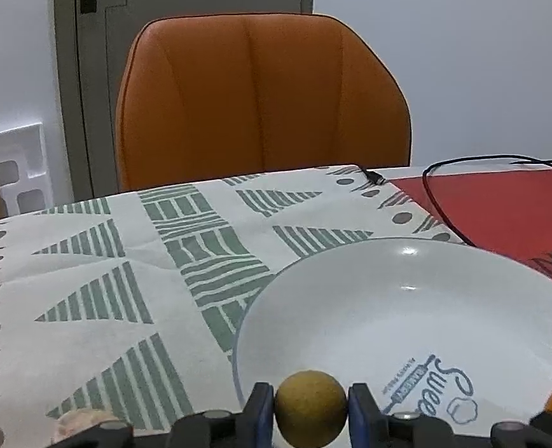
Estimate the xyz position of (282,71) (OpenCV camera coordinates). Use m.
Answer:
(0.008, -0.250, 0.746)

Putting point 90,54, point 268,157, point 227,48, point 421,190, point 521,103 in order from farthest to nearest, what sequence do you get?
1. point 90,54
2. point 521,103
3. point 268,157
4. point 227,48
5. point 421,190

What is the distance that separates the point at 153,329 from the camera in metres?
0.269

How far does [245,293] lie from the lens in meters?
0.304

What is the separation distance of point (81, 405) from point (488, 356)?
227 millimetres

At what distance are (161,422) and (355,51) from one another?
2.291ft

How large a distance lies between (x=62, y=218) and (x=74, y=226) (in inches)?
1.00

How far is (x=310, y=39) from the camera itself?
0.753 meters

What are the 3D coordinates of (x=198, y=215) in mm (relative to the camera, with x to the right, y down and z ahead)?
(-67, -8, 406)

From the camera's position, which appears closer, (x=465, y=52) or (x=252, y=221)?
(x=252, y=221)

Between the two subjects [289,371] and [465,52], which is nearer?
[289,371]

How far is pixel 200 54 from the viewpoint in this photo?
672 millimetres

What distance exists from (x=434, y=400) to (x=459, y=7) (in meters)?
1.027

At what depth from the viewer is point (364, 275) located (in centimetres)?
28.1

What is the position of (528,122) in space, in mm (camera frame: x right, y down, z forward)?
(510, -223, 860)

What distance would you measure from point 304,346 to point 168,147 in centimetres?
45.2

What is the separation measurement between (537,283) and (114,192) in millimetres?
1596

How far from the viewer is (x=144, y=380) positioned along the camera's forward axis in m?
0.233

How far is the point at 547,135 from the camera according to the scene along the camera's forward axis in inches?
32.20

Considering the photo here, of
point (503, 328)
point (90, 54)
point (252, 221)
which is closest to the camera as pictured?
point (503, 328)

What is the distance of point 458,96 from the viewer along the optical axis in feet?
3.435

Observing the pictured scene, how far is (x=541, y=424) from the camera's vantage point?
5.64 inches

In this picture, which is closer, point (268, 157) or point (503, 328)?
point (503, 328)
